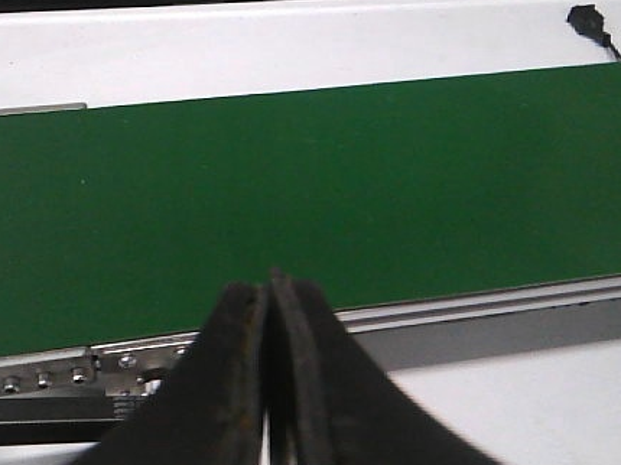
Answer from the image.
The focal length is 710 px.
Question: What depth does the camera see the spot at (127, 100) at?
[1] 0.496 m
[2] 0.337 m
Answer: 1

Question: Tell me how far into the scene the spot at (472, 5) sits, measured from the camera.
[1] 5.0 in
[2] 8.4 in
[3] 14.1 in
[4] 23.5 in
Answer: 4

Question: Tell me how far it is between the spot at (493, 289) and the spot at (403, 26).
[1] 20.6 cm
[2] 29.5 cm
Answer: 2

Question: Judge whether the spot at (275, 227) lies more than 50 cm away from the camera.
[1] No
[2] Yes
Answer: 1

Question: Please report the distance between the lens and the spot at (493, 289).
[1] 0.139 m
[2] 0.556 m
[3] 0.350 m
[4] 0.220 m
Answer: 3

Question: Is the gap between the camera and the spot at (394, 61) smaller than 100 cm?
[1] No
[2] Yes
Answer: 2

